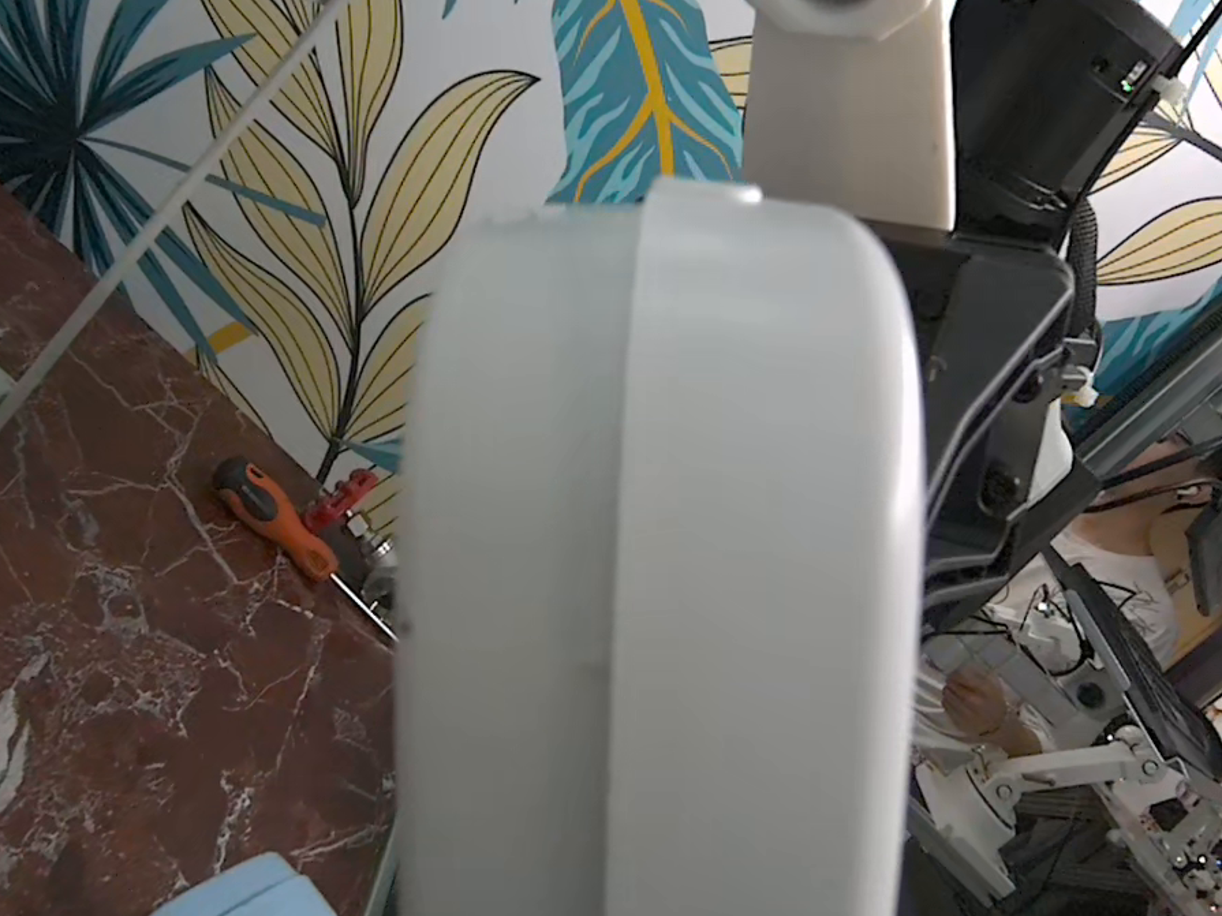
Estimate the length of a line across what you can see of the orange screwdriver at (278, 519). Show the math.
Actual span ≈ 10.4 cm
Endpoints: (219, 466), (336, 571)
Span in pixels = √((336 − 219)² + (571 − 466)²) = 157 px
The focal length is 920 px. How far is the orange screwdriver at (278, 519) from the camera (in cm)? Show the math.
Distance = focal length × actual span / span in pixels = 920 × 10.4 / 157 = 60.9 cm
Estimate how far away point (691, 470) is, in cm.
6.5
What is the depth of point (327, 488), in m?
0.800
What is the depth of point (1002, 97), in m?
0.244
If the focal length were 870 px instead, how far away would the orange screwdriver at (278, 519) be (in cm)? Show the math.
Distance = focal length × actual span / span in pixels = 870 × 10.4 / 157 = 57.6 cm
